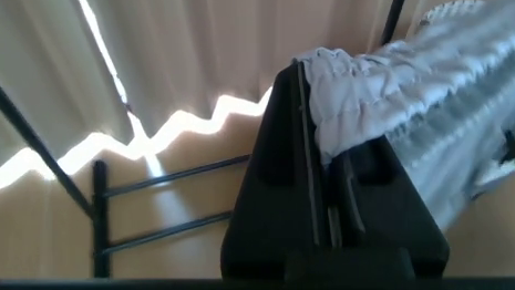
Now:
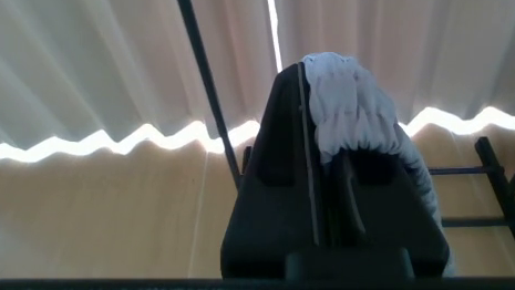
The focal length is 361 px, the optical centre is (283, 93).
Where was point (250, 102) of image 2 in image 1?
[89, 114]
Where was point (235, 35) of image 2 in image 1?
[47, 45]
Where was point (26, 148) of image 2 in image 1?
out of view
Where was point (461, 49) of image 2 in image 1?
[292, 26]
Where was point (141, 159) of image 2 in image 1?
out of view
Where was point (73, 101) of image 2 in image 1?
out of view
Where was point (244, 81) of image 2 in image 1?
[73, 93]
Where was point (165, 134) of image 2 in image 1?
out of view
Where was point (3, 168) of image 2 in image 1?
out of view
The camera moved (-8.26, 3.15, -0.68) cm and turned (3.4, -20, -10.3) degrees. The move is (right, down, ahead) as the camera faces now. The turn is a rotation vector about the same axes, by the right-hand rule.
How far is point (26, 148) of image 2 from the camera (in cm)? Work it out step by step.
Same point in image 1: out of view, so can't triangulate
Estimated depth ≈ 135.8 cm
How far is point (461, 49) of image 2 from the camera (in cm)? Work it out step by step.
Same point in image 1: (292, 26)
Lens distortion: small
Corrected for the turn = (292, 26) rotated by (-3.4, 20, 10.3) degrees = (434, 58)
Parallax in x = 434 − 461 = -27 px
Pixels from centre = 434 − 283 = 151 px
Depth = (focal length × move right − pixels from centre × move ahead) ÷ parallax = (361 × (-8.26) − 151 × (-0.68)) ÷ (-27) = (-2981.86 − (-102.68)) ÷ (-27) = -2879.18 ÷ (-27) = 106.6 cm
